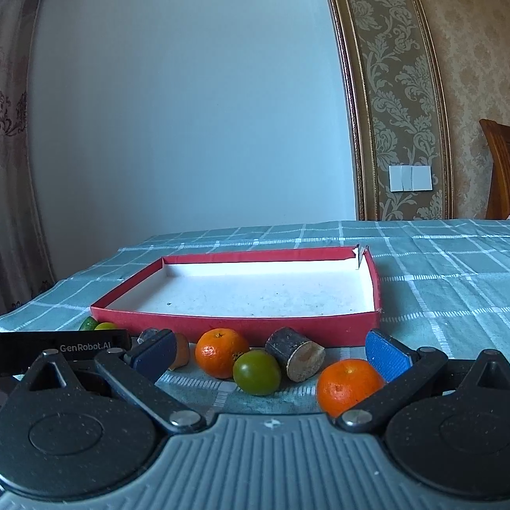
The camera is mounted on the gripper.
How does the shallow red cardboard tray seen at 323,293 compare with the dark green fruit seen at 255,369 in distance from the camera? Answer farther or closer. Farther.
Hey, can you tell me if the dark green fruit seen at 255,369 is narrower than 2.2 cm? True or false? False.
